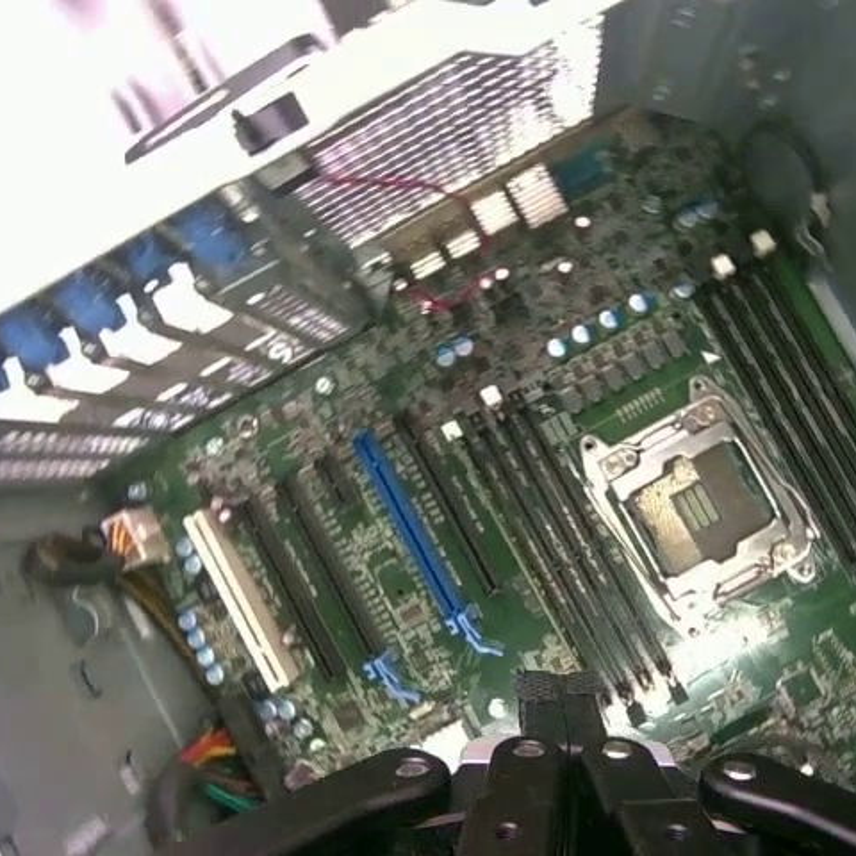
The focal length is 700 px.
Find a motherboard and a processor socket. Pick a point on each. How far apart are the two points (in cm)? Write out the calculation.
Motherboard: at (598, 450), depth ~ 31.4 cm
Processor socket: at (692, 491), depth ~ 31.3 cm
Gap in the image plane ~ 4.6 cm
Depth gap = 31.4 - 31.3 = 0.1 cm
Distance = sqrt(gap in the image plane**2 + depth gap**2) = sqrt(4.6**2 + 0.1**2) = 4.6 cm
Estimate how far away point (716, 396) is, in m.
0.31
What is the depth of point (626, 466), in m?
0.31
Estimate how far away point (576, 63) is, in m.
0.24
